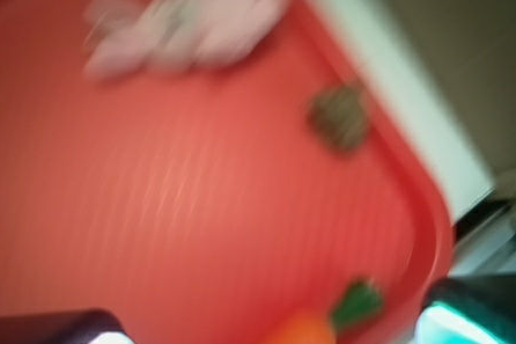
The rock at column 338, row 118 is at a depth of 219mm.
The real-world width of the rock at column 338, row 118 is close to 33mm.
